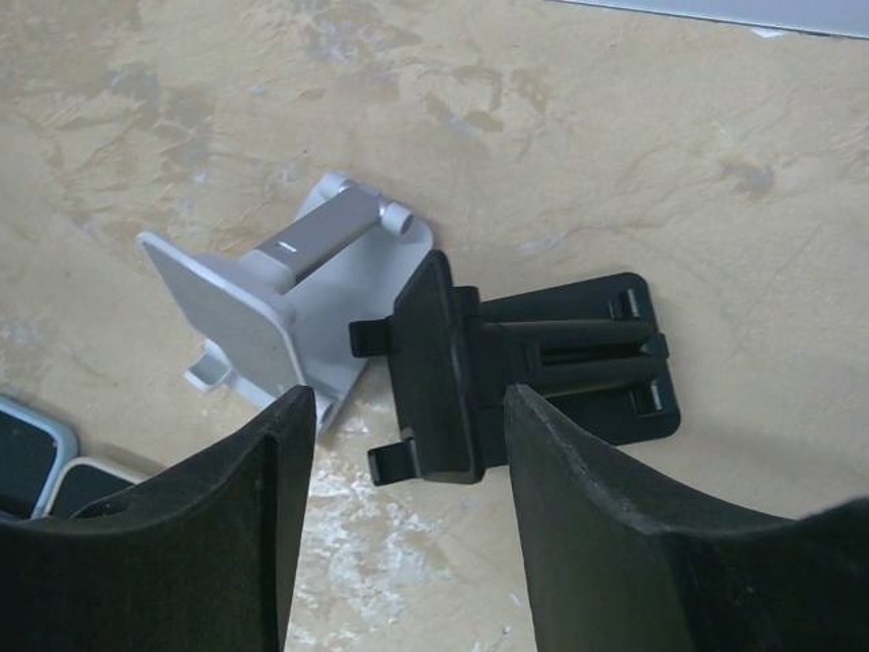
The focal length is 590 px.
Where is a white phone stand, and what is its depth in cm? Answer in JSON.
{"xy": [270, 304], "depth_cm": 17.8}
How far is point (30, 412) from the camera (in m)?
0.29
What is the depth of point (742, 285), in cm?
24.6
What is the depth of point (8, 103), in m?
0.33
